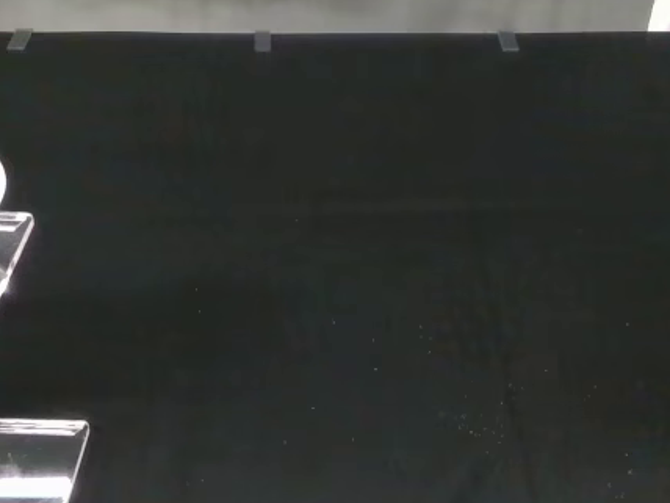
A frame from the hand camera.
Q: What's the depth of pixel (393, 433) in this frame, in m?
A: approx. 0.630 m
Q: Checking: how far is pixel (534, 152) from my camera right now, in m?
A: approx. 0.890 m
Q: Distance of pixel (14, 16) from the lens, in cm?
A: approx. 121.5 cm
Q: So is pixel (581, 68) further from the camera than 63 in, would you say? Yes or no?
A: no
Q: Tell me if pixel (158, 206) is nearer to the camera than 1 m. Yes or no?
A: yes
